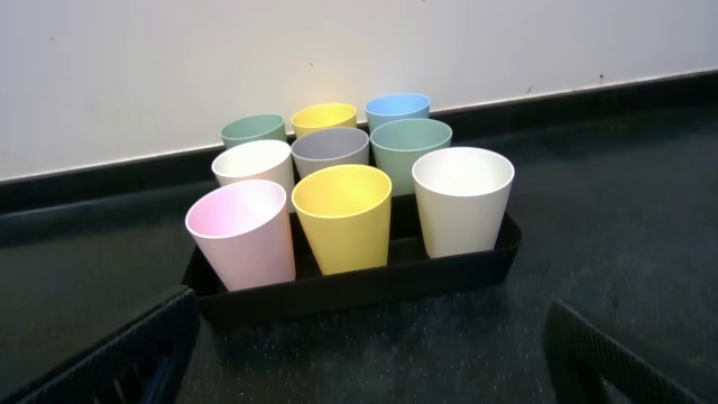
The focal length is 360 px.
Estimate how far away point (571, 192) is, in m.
0.379
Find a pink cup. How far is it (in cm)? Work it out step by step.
Position in the image: (238, 218)
Edge pixels: (231, 184), (249, 288)
Size in pixels = √((249 - 231)² + (288 - 184)²) = 106 px
Actual size ≈ 8.4 cm
Distance from the camera = focal length · actual size / size in pixels = 360 · 8.4 / 106 = 28.5 cm
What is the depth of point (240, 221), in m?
0.302
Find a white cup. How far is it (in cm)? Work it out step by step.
Position in the image: (462, 174)
Edge pixels: (459, 147), (474, 252)
Size in pixels = √((474 - 459)² + (252 - 147)²) = 106 px
Actual size ≈ 8.5 cm
Distance from the camera = focal length · actual size / size in pixels = 360 · 8.5 / 106 = 28.9 cm
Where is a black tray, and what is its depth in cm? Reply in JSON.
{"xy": [415, 276], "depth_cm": 27.3}
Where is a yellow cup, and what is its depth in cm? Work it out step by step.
Position in the image: (342, 194)
Edge pixels: (337, 166), (354, 269)
Size in pixels = √((354 - 337)² + (269 - 166)²) = 104 px
Actual size ≈ 8.5 cm
Distance from the camera = focal length · actual size / size in pixels = 360 · 8.5 / 104 = 29.4 cm
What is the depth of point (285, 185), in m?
0.351
